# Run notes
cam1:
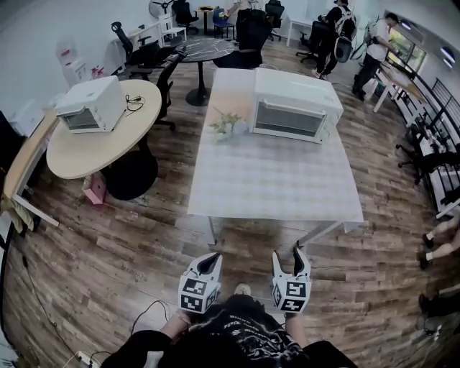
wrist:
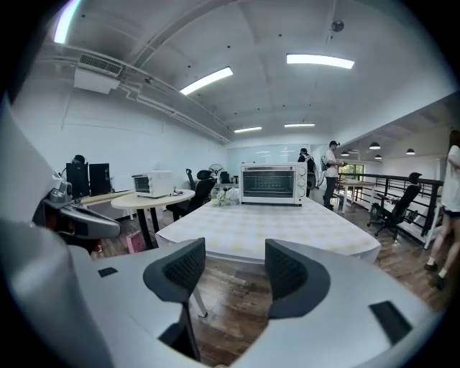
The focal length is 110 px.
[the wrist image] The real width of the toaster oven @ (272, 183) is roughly 260 millimetres.
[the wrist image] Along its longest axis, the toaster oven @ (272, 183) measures 442 millimetres.
